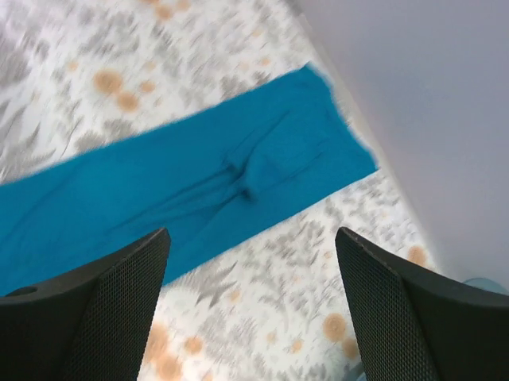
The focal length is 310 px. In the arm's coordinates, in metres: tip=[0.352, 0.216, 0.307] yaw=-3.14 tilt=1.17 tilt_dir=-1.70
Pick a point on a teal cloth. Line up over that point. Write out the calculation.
Teal cloth: pixel (221, 174)
Going straight down, the gripper lands at: (186, 264)
Error right in the image ≈ 0.042 m
Error up in the image ≈ 0.133 m
Image right, in the arm's axes = (cos(yaw), sin(yaw)) = (cos(-3.14), sin(-3.14)) = (-1.000, -0.002)
Image up, in the arm's axes = (-sin(yaw), cos(yaw)) = (0.002, -1.000)
Move = error right × image right + error up × image up = 0.042 × (-1.000, -0.002) + 0.133 × (0.002, -1.000) = (-0.042, -0.133) m
New position = tip + move = (0.352, 0.216) + (-0.042, -0.133) = (0.310, 0.083) m
Distance to move = √((-0.042)² + (-0.133)²) = 0.139 m
Already lined up (within 0.02 m)? 0.139 ≥ 0.02, so no
